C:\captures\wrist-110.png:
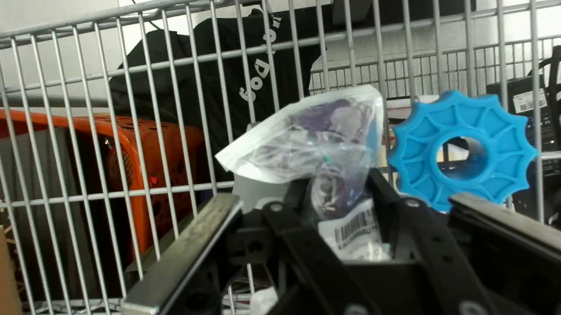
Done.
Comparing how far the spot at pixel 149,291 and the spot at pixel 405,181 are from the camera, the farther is the spot at pixel 405,181.
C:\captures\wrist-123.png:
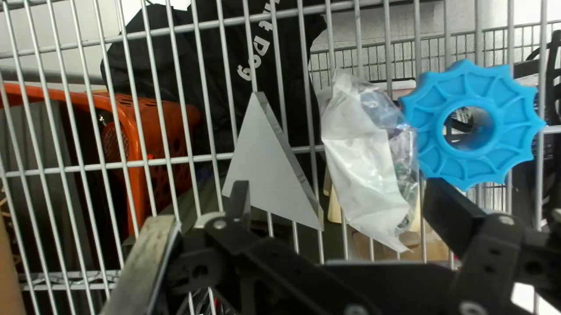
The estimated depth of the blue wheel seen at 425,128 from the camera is 0.209 meters.
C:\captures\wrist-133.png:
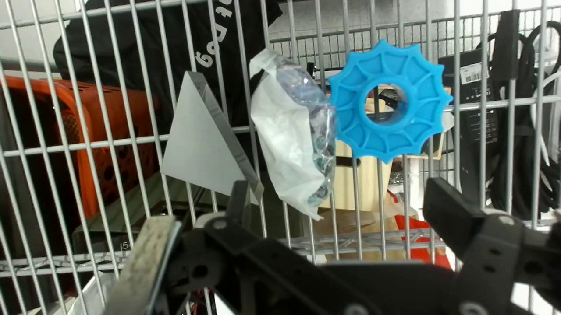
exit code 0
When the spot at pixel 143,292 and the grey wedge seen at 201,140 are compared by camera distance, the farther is the grey wedge seen at 201,140.
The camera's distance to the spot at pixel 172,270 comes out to 0.100 meters.
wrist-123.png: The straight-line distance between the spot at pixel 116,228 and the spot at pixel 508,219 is 0.310 meters.
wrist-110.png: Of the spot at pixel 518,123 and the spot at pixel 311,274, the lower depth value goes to the spot at pixel 311,274.
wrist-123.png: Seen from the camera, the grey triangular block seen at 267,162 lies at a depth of 0.222 meters.
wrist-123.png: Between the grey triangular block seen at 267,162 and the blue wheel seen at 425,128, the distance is 0.106 meters.
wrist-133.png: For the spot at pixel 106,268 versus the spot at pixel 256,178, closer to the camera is the spot at pixel 256,178.
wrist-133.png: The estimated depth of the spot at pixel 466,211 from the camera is 0.126 meters.
